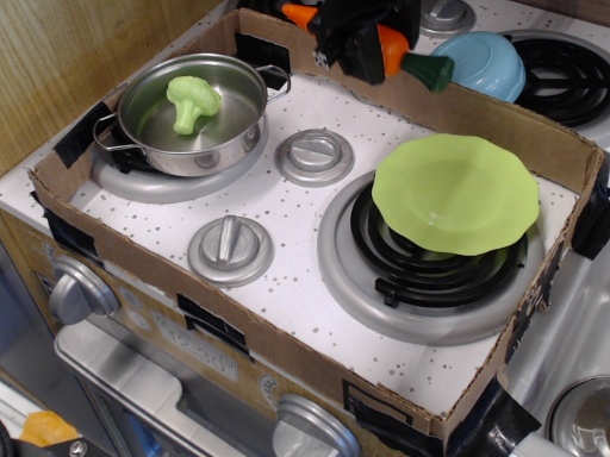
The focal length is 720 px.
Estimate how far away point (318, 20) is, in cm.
39.0
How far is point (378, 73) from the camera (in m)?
0.434
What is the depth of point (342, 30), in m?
0.408
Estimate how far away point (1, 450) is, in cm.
26.4
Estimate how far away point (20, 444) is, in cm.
26.5
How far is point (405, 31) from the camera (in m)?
0.452
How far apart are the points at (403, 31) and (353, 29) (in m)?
0.063
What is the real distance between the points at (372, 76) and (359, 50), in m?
0.025
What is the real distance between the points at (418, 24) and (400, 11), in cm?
1.6
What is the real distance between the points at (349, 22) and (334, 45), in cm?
1.6
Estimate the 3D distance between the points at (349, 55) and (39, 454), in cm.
27.5
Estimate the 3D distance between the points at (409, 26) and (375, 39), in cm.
4.2
